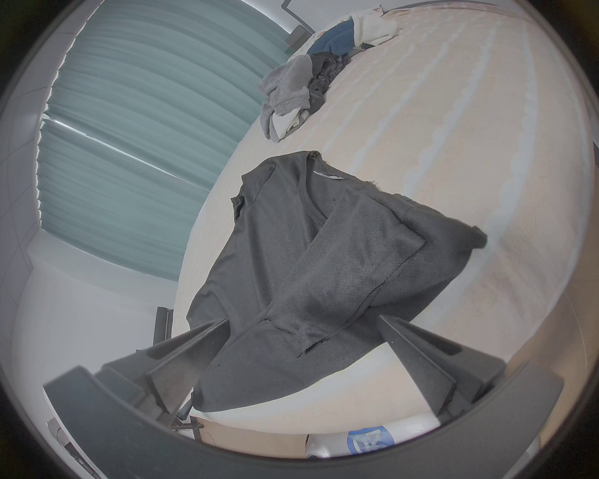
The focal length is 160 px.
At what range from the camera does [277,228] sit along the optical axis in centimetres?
24.4

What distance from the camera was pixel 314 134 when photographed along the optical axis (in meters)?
0.271

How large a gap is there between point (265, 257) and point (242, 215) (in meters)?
0.168

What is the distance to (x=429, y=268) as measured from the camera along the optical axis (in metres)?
0.085

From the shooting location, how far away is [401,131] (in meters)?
0.138

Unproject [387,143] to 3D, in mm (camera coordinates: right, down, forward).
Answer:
(99, -105, 149)

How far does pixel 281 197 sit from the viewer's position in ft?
0.863

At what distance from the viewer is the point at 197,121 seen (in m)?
1.086

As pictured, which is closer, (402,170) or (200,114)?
(402,170)

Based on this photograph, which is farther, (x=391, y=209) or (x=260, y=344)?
(x=260, y=344)

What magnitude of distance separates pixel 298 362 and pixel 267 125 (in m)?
0.537

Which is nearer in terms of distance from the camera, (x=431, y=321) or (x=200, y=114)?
(x=431, y=321)

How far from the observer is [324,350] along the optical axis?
0.392 ft

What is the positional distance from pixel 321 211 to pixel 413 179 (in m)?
0.105

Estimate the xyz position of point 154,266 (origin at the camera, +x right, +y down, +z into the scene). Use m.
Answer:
(-2.078, 0.395, 1.834)

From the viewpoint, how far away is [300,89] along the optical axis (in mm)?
279

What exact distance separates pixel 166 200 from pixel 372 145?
6.602ft

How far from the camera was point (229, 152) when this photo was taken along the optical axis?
138.1 cm

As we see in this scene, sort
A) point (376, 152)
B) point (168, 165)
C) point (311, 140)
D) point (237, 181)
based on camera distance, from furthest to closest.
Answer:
point (168, 165) → point (237, 181) → point (311, 140) → point (376, 152)

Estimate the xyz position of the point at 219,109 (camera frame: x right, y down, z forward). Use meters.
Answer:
(-0.702, -1.138, 1.096)

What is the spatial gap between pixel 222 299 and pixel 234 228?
167 mm

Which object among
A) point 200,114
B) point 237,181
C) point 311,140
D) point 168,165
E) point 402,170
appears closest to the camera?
point 402,170

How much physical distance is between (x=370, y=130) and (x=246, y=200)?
30.9 centimetres
